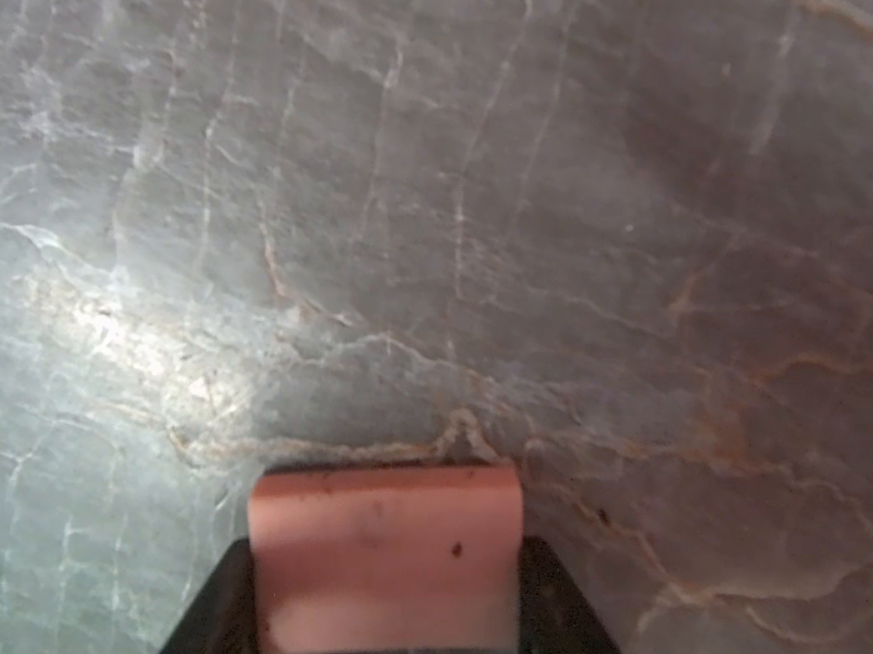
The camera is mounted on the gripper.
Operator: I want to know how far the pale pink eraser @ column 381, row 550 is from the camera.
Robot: Approx. 90 millimetres
